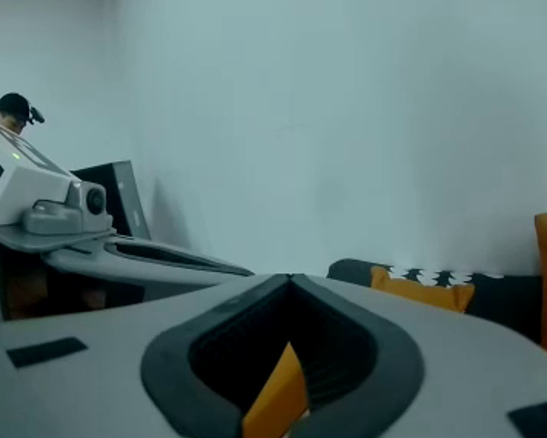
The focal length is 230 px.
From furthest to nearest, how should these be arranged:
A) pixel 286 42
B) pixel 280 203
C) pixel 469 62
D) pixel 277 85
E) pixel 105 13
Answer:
pixel 105 13 > pixel 280 203 > pixel 277 85 > pixel 286 42 > pixel 469 62

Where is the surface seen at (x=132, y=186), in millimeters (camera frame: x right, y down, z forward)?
(-726, -138, 1112)

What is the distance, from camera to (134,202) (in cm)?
110.3

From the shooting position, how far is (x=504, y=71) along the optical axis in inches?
8.79

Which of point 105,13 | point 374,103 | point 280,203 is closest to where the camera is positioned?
point 374,103

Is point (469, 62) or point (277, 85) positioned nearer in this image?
point (469, 62)

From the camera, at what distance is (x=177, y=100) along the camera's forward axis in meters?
0.891

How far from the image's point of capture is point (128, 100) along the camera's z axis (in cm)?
133.7

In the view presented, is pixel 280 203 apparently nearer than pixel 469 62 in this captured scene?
No

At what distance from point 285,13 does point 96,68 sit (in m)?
1.776

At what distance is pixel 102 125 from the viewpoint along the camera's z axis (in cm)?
147.6

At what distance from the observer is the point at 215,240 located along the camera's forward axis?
1068mm

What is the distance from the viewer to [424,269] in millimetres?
469

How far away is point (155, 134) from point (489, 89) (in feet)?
4.512

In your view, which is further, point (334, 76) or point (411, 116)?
point (334, 76)

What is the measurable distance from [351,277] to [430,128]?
0.383 metres

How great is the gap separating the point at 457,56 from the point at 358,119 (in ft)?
0.763

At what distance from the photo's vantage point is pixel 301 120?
0.535m

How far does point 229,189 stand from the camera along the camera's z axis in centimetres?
85.0

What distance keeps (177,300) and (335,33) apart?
1.792 ft

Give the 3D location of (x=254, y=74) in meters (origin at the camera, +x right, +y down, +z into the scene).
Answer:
(-0.062, -0.403, 0.571)

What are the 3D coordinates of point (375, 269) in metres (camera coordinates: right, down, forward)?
(0.186, 0.100, 0.416)

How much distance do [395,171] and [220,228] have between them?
748 millimetres
